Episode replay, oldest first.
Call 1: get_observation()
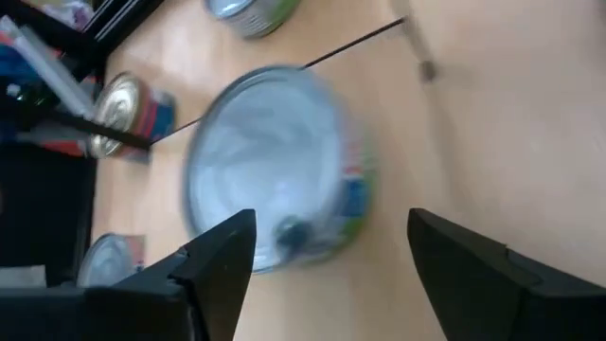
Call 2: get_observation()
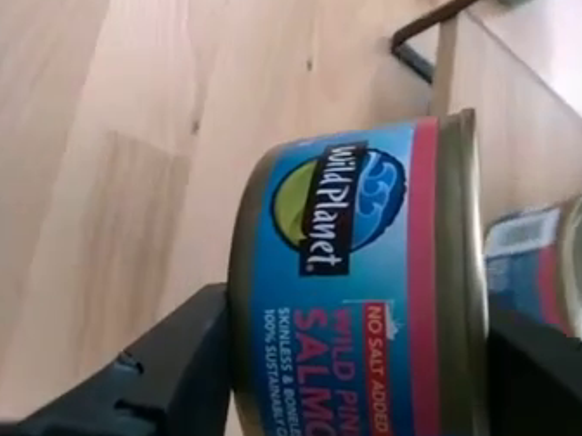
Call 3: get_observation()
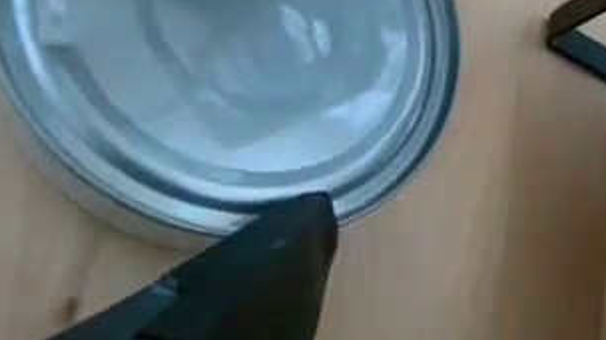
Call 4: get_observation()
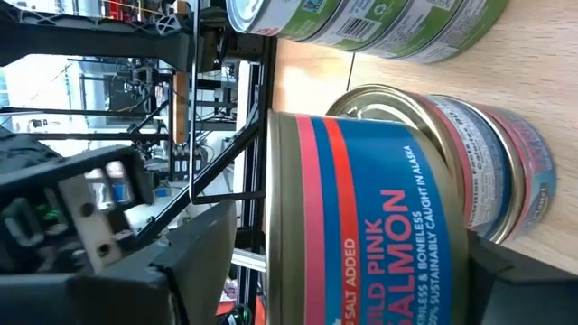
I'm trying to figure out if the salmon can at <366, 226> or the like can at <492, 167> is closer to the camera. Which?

the salmon can

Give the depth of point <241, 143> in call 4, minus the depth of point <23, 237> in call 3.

0.427 meters

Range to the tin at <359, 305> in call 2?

0.087 meters

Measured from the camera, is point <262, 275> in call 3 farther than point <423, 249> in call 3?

nope

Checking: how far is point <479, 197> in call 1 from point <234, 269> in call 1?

0.125 meters

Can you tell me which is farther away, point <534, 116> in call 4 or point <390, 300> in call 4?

point <534, 116> in call 4

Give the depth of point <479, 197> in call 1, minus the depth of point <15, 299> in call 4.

0.113 meters

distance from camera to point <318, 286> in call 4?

0.063 meters

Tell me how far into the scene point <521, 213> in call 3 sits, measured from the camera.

0.162 meters

